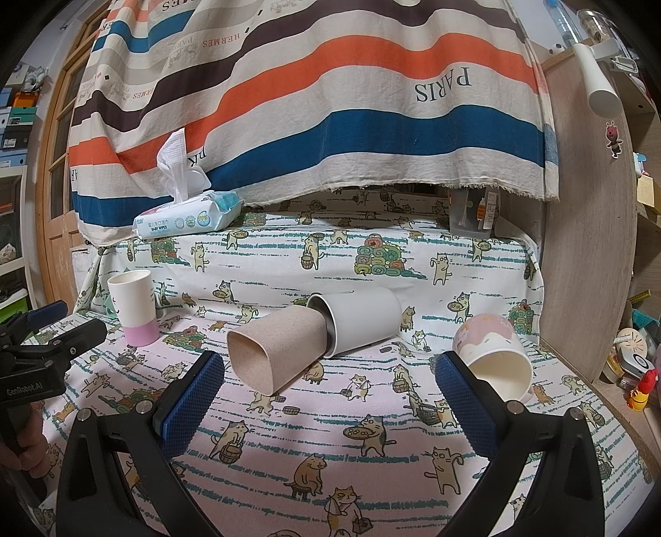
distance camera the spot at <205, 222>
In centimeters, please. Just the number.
38.0
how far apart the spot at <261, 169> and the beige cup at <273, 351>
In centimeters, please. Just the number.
32.1
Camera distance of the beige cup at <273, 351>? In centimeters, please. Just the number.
22.9
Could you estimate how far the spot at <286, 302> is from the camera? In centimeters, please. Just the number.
40.3
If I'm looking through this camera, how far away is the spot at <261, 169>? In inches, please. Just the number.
16.0
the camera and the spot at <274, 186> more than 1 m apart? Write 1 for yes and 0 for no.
0
